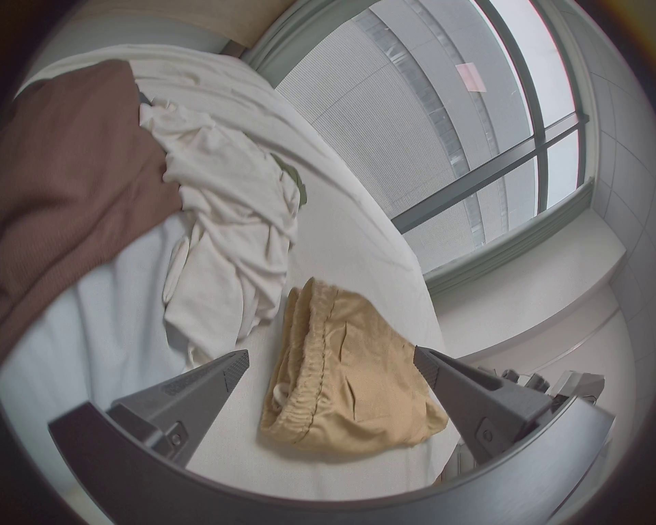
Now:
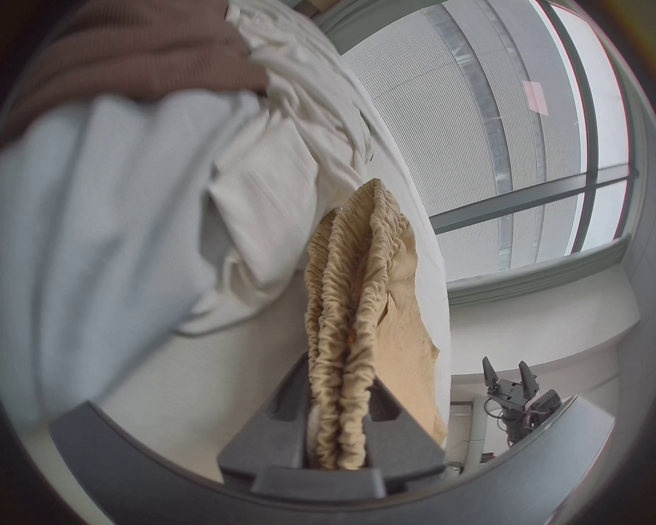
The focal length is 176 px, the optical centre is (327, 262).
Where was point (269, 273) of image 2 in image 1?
[217, 350]
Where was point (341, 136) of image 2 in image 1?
[254, 221]
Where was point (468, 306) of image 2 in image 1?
[450, 290]
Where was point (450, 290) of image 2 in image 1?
[429, 281]
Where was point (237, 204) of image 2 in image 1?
[184, 320]
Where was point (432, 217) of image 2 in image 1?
[396, 218]
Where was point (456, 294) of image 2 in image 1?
[436, 283]
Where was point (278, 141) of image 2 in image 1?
[198, 262]
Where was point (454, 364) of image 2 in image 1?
[449, 349]
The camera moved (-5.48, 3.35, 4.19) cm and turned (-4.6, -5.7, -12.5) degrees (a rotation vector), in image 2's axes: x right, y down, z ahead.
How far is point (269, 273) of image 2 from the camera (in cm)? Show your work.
In image 1: (217, 350)
Lens distortion: too large to triangulate
Estimated depth ≈ 8.2 cm
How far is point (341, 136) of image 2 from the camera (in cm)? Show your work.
In image 1: (254, 221)
Lens distortion: too large to triangulate
Estimated depth ≈ 12.0 cm
